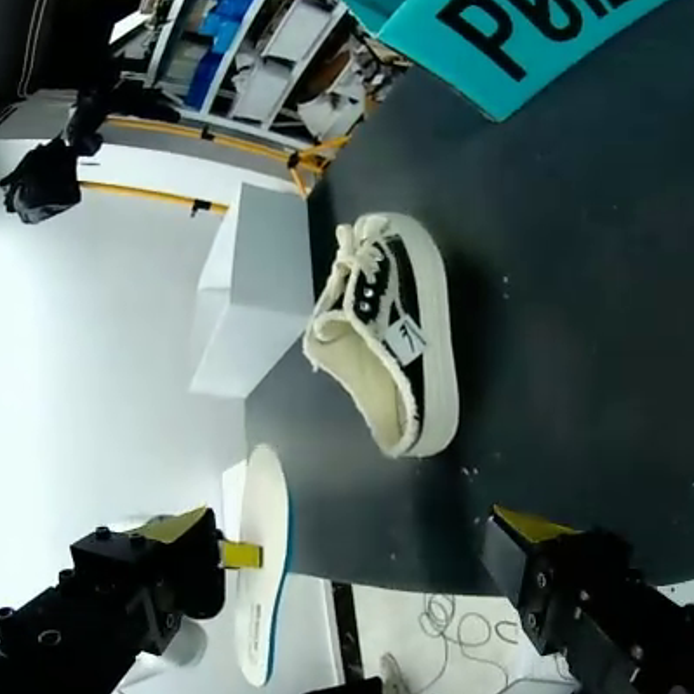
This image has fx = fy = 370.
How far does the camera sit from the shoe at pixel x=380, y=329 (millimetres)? 291
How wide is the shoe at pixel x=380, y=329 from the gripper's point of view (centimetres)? 14
